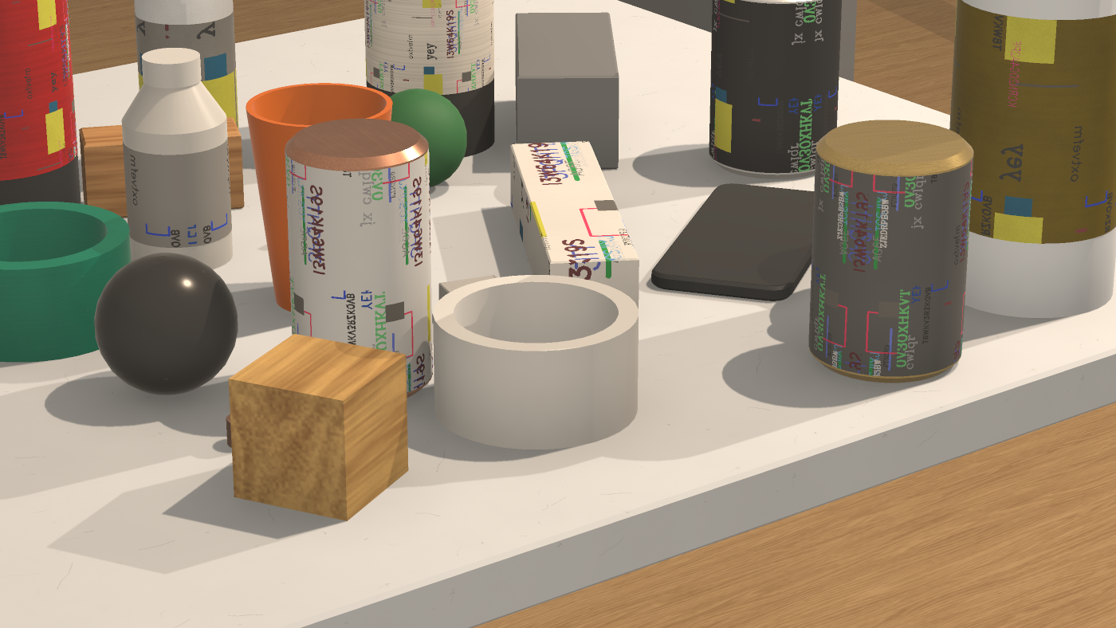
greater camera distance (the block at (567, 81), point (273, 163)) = block at (567, 81)
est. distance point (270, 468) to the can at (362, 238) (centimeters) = 13
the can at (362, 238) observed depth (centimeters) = 125
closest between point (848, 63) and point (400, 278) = point (400, 278)
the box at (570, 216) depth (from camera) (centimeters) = 142
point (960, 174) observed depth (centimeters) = 128
